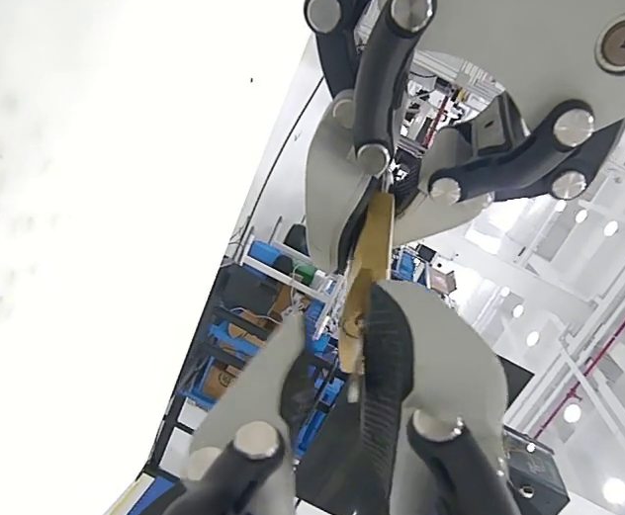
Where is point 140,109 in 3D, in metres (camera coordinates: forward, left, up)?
(0.283, 0.097, 0.084)

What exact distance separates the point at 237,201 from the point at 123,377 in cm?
21.3

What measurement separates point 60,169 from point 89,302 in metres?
0.11

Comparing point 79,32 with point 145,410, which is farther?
point 145,410

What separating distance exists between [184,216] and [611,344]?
677.1 centimetres

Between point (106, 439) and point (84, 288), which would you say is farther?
point (106, 439)

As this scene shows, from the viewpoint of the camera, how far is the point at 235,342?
288.0 cm

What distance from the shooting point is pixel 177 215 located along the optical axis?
0.39 meters

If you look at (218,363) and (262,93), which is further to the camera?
(218,363)

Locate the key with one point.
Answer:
(355, 333)

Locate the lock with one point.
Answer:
(381, 225)

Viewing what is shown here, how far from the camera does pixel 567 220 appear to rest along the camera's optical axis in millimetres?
7026

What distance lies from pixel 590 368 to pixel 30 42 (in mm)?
6895

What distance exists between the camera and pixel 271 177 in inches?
128.13

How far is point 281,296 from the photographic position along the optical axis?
3182 millimetres

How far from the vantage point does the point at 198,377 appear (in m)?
3.02

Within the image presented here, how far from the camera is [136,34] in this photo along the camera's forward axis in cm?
25.2

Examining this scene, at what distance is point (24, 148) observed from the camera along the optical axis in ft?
0.71

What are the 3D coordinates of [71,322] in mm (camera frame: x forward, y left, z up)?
(313, 160, -44)
